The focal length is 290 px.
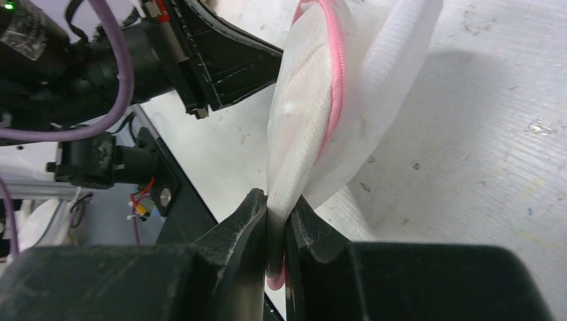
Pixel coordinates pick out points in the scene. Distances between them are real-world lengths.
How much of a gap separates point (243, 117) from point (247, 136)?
2.8 centimetres

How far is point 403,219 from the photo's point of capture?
221mm

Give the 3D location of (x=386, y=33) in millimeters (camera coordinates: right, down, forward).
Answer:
(40, -48, 110)

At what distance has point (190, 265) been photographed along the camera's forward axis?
0.036 m

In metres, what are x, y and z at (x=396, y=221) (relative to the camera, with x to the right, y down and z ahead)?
(0.089, 0.048, 0.224)

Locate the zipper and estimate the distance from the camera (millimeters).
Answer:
[337,87], 99 millimeters

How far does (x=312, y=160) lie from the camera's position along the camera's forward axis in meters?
0.105

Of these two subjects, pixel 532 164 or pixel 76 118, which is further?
pixel 76 118

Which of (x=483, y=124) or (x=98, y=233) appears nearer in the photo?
(x=483, y=124)

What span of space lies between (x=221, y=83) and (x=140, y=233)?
40.3 centimetres

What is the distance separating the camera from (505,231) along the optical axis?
0.178 metres

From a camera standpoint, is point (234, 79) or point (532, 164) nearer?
point (532, 164)

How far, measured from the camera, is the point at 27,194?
0.630 metres

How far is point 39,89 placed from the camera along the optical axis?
0.658 feet

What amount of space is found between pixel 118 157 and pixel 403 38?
456mm

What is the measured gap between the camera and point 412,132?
0.225 m

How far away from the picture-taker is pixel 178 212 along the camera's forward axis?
44.3 centimetres

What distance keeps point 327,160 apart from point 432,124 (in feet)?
0.433
